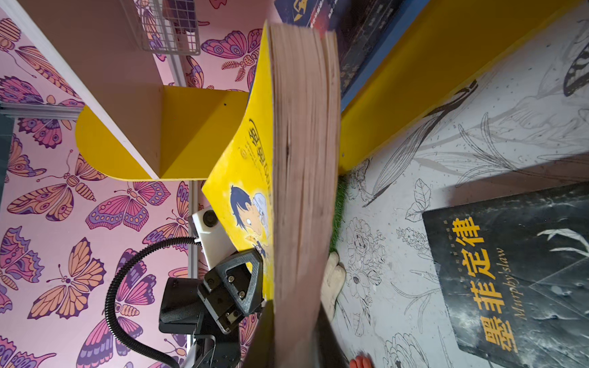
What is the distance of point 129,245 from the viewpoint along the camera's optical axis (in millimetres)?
742

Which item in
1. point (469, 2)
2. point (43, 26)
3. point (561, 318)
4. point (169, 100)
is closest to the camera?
point (43, 26)

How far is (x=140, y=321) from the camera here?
70.8 centimetres

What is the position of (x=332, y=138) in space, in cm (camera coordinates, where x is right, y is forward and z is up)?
(1.3, 8.1, 1.5)

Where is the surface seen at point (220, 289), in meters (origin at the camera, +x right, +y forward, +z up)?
(-0.090, 0.274, -0.119)

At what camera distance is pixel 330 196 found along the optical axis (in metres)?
0.082

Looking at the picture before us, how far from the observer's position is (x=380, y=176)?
42.4 centimetres

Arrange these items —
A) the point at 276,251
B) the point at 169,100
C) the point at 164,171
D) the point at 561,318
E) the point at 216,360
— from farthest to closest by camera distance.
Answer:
1. the point at 169,100
2. the point at 164,171
3. the point at 216,360
4. the point at 561,318
5. the point at 276,251

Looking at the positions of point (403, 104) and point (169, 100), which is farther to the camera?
point (169, 100)

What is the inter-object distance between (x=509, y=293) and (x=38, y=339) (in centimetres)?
107.0

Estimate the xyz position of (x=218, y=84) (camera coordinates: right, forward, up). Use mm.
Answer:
(-243, 721, 297)

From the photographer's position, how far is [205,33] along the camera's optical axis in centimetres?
54.5

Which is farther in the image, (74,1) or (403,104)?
(403,104)

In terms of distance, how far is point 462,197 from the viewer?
0.920ft

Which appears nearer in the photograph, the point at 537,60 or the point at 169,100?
the point at 537,60

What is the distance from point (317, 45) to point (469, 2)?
0.960 ft

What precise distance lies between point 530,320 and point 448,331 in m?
0.125

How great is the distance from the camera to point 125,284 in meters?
0.718

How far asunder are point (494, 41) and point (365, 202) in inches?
11.64

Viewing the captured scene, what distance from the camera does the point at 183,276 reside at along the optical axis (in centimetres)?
76.5

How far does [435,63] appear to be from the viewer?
29.8cm

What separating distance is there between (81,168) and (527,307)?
1.077 metres

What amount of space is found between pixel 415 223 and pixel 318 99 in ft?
1.087
